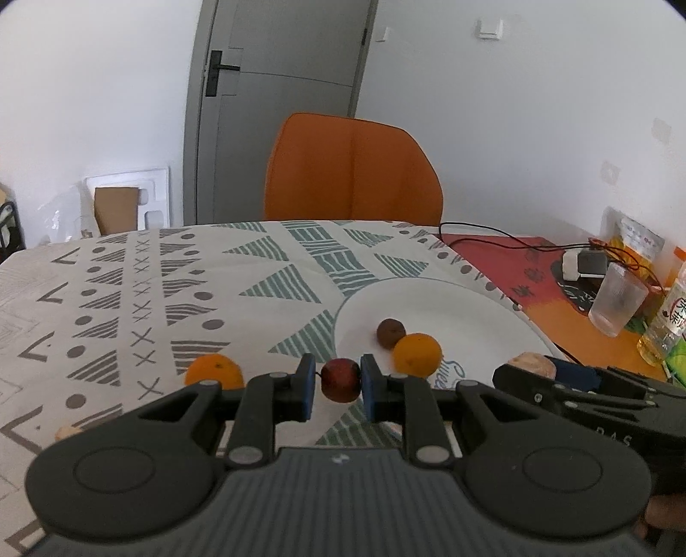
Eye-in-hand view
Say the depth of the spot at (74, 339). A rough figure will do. Roughly 20 cm
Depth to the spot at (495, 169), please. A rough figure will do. Roughly 91 cm
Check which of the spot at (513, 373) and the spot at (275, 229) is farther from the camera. The spot at (275, 229)
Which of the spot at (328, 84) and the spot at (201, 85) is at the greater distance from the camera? The spot at (328, 84)
